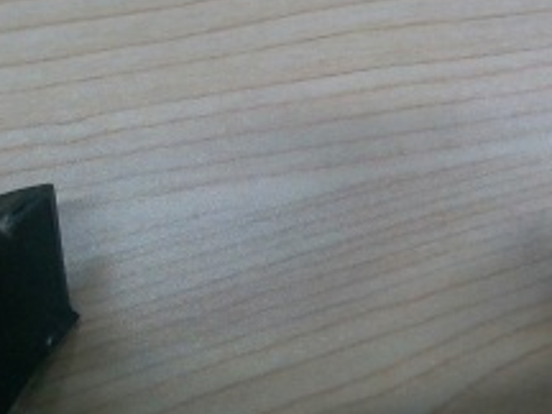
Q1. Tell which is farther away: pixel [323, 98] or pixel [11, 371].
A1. pixel [323, 98]

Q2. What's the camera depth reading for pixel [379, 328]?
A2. about 10.9 cm

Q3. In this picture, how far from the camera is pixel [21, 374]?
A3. about 7.8 cm

